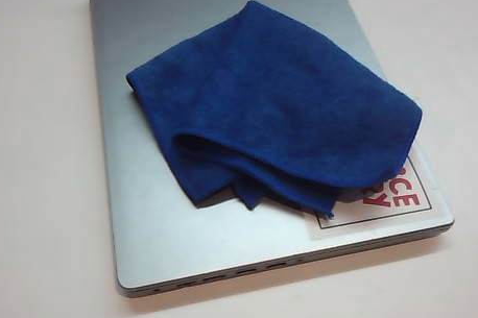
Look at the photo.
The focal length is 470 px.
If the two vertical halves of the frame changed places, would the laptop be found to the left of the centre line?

no

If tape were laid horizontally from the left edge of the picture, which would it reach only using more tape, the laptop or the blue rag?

the blue rag

